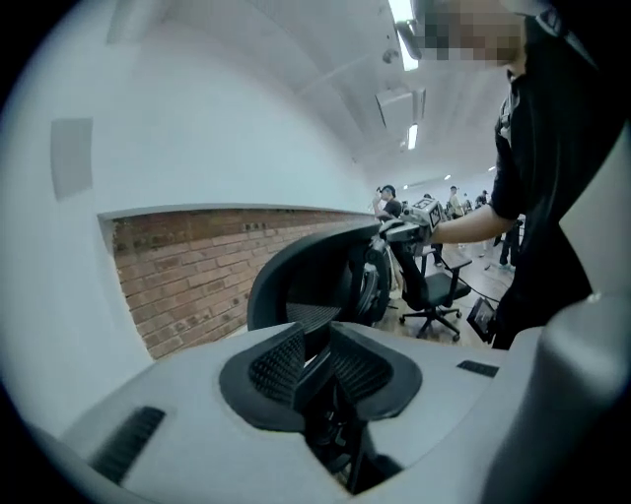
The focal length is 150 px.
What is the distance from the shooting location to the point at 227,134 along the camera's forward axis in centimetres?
70.3

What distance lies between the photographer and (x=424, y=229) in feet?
1.14

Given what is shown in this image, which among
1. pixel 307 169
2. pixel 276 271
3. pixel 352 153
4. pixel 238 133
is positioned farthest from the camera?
pixel 352 153

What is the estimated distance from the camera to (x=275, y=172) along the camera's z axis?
105.8 cm

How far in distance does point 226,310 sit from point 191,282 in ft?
0.79

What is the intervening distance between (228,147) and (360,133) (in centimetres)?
326.0

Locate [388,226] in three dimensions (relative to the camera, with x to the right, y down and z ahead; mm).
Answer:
(212, -68, 409)

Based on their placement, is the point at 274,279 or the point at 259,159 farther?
the point at 259,159

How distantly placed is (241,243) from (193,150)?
1.935 ft

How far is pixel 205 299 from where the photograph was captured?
631mm

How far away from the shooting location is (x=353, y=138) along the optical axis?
293.4 cm

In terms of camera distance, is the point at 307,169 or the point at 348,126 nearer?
the point at 307,169

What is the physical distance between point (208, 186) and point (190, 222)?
207 mm

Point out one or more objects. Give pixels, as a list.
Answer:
- chair (296, 271)

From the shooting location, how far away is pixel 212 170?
63.6cm

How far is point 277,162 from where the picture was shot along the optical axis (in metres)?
1.08

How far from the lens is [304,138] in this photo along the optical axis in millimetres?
1510

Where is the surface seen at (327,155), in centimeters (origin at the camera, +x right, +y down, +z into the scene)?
(16.9, -146.1, 204.9)
